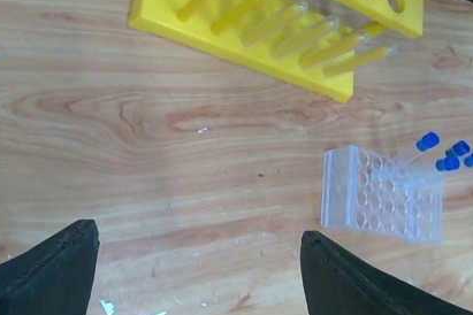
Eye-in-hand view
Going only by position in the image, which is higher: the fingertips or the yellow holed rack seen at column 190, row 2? The yellow holed rack seen at column 190, row 2
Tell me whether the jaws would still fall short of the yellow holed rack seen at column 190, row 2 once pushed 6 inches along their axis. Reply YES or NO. YES
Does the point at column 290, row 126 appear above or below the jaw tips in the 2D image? Above
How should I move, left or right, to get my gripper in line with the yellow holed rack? Left
